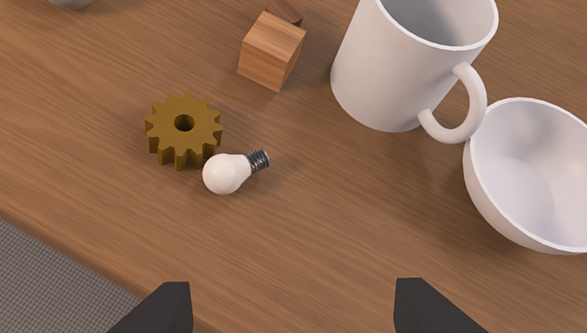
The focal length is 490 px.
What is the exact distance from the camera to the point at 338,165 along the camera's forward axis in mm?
340

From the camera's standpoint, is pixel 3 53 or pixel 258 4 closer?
pixel 3 53

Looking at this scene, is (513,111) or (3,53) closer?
(3,53)

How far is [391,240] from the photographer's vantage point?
321 mm

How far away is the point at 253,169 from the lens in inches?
12.12

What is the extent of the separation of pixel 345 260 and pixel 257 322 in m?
0.067

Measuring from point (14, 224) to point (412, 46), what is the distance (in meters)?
0.260

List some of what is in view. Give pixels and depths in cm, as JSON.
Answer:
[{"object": "bulb", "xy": [232, 170], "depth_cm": 29.3}, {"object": "cylinder", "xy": [286, 10], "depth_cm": 36.6}, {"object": "bowl", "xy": [531, 175], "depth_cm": 36.7}, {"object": "gear", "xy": [184, 121], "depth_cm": 31.6}, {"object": "cube", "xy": [270, 50], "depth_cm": 33.1}, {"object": "mug", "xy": [410, 66], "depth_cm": 30.1}]

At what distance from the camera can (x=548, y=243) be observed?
294 millimetres

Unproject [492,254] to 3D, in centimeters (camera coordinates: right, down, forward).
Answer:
(13.5, 5.9, 33.2)

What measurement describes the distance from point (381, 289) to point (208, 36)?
0.724ft

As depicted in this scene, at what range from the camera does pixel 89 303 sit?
3.570ft

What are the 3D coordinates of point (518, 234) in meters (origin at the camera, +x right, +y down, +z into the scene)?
(0.137, 0.042, 0.299)

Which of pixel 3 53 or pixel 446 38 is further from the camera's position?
pixel 446 38

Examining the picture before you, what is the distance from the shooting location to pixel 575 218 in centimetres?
34.4

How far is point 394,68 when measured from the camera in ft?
1.007

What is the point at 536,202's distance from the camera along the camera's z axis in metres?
0.356

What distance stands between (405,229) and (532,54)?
0.229 m
